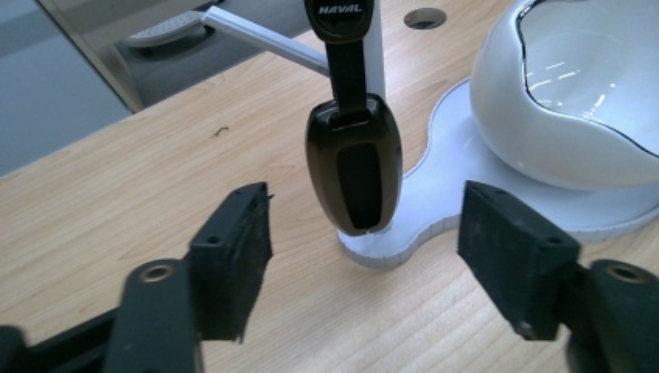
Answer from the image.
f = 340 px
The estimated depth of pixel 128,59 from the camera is 1.714 m.
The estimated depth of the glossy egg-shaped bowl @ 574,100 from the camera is 0.248 m.
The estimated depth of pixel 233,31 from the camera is 0.124 m.
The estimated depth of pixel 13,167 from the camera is 1.172 m.
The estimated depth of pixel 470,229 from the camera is 0.099 m.
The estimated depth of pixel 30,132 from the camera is 1.135 m.
